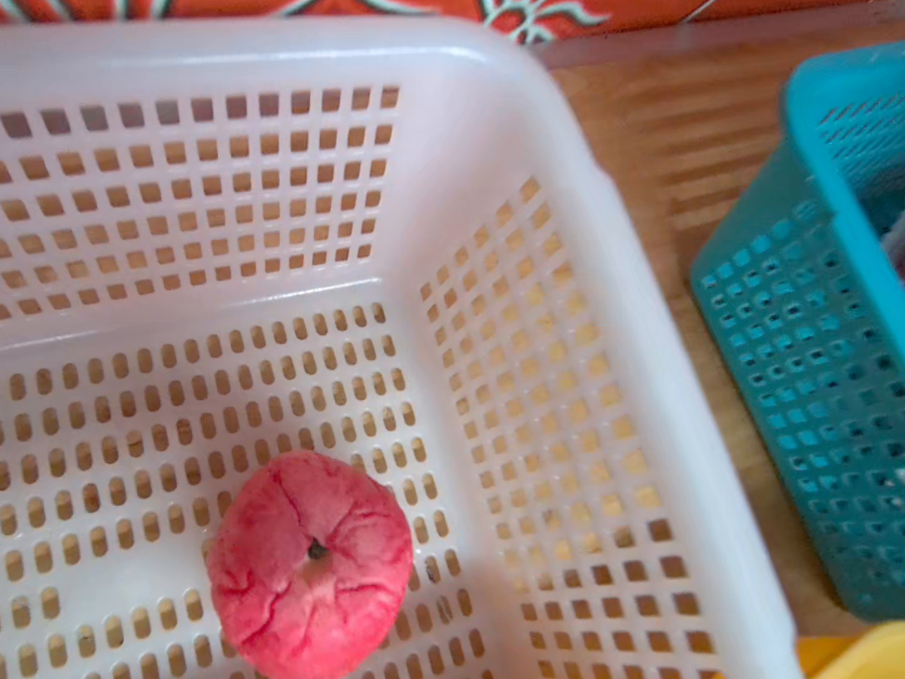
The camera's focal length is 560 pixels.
the bare pinkish-red apple at (310,559) physical width - 6 centimetres
camera-to-bare pinkish-red apple at (310,559) distance - 16 centimetres
